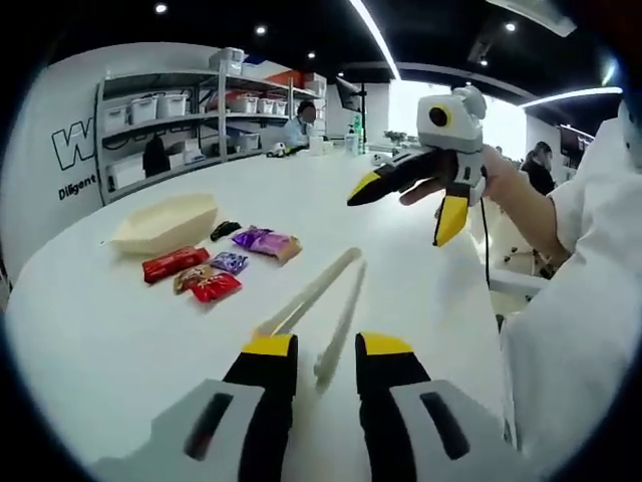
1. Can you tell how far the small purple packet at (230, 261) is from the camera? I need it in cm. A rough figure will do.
Estimated at 21 centimeters.
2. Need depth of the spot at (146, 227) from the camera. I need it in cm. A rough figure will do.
Close to 29 centimeters.
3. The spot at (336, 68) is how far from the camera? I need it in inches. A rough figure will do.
Its depth is about 154 inches.
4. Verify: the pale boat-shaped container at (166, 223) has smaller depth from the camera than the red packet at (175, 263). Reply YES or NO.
NO
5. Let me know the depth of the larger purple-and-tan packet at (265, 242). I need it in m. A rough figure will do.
The camera is 0.23 meters from the larger purple-and-tan packet at (265, 242).
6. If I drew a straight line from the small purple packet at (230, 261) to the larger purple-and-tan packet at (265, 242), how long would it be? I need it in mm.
That's roughly 44 millimeters.
